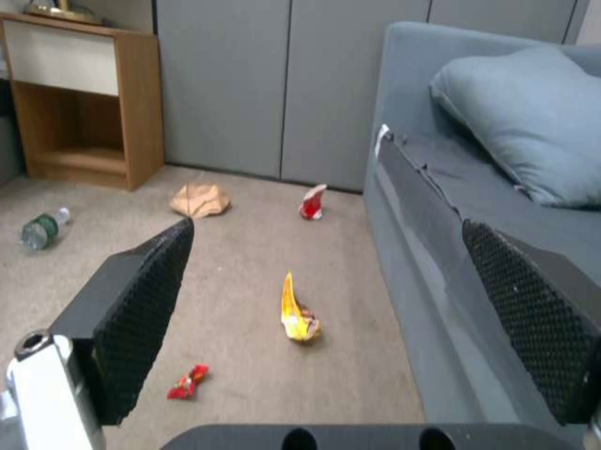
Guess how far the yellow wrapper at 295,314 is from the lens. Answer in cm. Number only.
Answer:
71.9
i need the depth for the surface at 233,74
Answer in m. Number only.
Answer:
1.389
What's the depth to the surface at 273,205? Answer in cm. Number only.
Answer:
125.2
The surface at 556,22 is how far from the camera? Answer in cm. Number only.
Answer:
120.5
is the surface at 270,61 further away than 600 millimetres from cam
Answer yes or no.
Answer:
yes
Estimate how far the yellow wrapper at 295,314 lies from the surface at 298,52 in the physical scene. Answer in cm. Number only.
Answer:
95.2
